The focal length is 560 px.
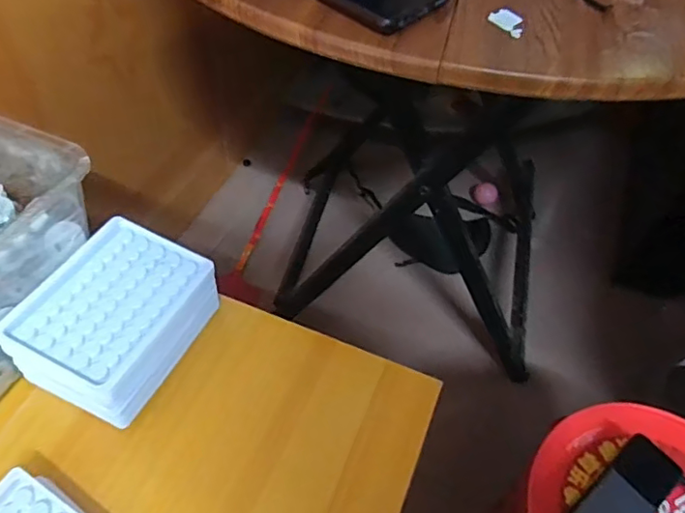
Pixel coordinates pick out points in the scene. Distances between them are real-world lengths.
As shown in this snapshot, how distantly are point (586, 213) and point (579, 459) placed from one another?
847 millimetres

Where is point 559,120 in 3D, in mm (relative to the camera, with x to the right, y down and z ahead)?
(487, -306, 1237)

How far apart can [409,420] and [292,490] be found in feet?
0.34

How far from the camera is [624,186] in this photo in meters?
1.30

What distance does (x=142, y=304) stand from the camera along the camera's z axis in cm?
43.1

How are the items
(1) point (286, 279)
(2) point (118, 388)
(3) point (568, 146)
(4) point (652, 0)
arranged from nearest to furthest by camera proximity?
(2) point (118, 388) < (4) point (652, 0) < (1) point (286, 279) < (3) point (568, 146)

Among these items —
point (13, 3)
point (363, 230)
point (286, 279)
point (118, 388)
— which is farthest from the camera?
point (286, 279)

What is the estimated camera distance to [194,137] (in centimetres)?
113.1

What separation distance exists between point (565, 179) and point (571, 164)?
1.51 inches

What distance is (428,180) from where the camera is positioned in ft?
2.31

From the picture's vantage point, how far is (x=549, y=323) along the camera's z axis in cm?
109.4

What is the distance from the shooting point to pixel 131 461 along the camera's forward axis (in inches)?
16.74

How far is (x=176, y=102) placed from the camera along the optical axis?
103.0cm

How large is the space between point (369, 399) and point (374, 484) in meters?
0.07

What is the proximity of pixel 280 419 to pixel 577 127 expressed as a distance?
1.06 metres

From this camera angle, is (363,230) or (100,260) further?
(363,230)

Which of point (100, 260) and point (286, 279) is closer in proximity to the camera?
point (100, 260)

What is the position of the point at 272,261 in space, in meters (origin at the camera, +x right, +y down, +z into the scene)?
(-0.144, 0.010, 1.158)

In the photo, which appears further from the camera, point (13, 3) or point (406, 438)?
point (13, 3)

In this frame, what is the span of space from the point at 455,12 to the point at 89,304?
34.8 centimetres

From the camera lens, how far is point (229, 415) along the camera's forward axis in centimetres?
45.0

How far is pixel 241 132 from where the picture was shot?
1.31m

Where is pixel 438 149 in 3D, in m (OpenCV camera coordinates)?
(0.118, -0.131, 0.677)
